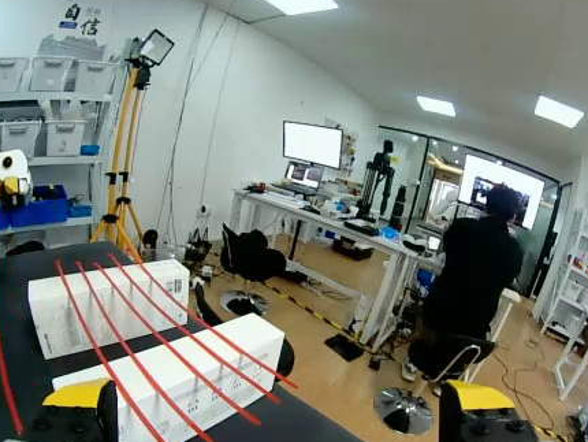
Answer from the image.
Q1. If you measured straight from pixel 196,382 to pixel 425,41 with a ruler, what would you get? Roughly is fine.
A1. I'd say 3.2 m.

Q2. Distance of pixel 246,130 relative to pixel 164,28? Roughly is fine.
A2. 1.6 m or so.

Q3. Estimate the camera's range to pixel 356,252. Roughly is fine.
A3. It's 4.0 m away.

